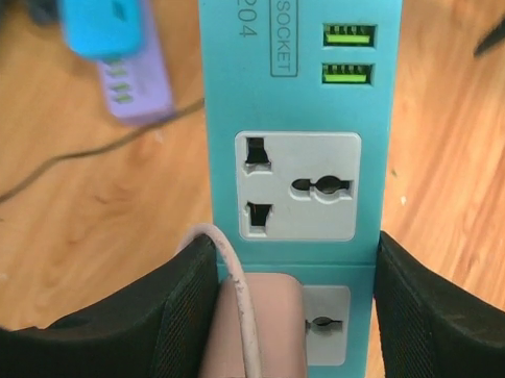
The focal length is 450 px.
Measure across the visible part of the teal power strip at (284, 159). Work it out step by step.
Real span ≈ 4.6 cm
Edge pixels: (210, 159), (386, 159)
Span in the image = 386 - 210 = 176 px
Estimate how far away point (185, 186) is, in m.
0.38
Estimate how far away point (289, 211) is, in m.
0.12
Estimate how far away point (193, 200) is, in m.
0.38
